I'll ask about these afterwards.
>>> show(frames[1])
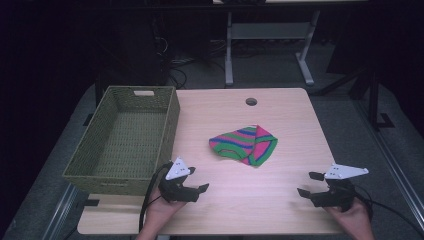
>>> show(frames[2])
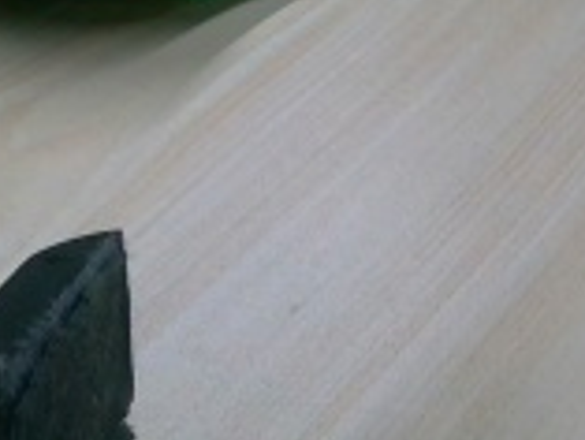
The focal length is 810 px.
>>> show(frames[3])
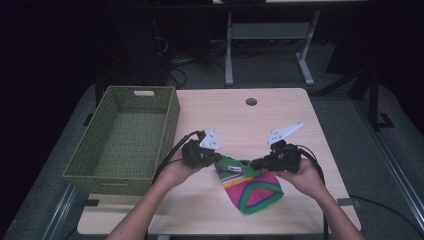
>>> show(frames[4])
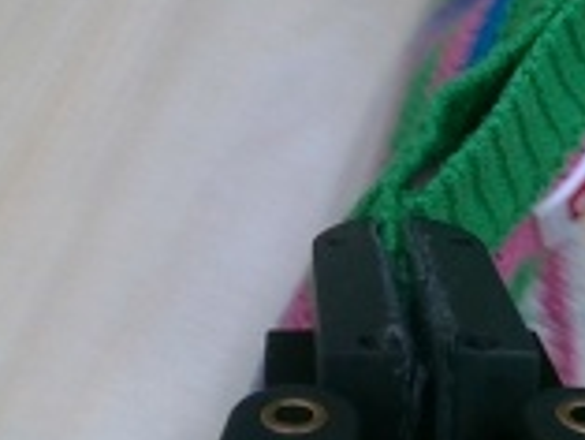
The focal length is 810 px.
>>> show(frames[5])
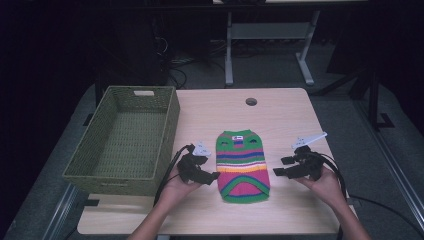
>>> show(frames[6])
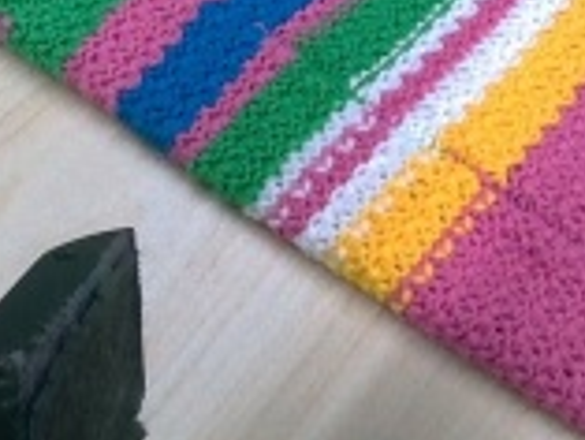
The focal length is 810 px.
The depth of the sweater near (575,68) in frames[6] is 0.159 metres.
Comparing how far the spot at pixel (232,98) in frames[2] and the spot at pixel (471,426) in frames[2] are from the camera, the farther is the spot at pixel (232,98) in frames[2].
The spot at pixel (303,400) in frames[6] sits 0.138 metres from the camera.
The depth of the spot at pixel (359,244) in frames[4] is 0.103 metres.
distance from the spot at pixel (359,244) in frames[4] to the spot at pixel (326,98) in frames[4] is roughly 0.132 metres
